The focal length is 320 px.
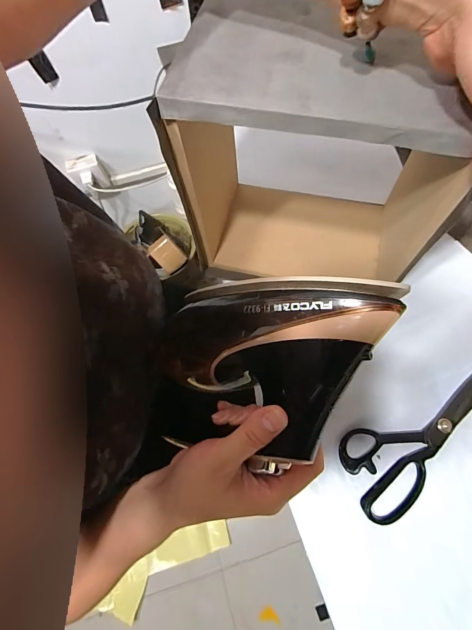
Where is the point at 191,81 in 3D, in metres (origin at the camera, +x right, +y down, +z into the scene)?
(-0.035, -0.188, 0.259)

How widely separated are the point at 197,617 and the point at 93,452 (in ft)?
3.38

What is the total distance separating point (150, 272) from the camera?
1.058ft

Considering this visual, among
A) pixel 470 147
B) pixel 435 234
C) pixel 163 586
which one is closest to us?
pixel 470 147

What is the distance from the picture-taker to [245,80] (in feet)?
0.84

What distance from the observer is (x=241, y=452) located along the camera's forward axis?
221mm

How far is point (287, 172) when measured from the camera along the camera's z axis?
1.825 feet

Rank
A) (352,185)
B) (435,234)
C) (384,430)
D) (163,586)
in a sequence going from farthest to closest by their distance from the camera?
(163,586)
(352,185)
(384,430)
(435,234)

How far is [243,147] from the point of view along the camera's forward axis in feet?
1.83

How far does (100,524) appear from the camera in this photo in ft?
0.99

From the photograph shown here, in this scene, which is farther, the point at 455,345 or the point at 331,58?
the point at 455,345

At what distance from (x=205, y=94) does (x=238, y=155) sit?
1.091ft

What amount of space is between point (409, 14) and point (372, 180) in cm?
33.7

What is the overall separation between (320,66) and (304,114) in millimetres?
57

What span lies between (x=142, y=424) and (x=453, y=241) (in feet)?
1.57

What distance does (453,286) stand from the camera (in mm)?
415

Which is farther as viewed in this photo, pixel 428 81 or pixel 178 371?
pixel 178 371

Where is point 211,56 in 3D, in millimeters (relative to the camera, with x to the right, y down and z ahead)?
(-20, -218, 270)

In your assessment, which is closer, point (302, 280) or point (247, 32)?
point (302, 280)

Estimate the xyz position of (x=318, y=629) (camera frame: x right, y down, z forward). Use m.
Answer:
(0.229, 0.861, 0.888)

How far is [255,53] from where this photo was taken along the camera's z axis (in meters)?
0.27

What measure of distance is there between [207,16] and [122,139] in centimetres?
70.3

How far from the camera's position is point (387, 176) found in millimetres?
503
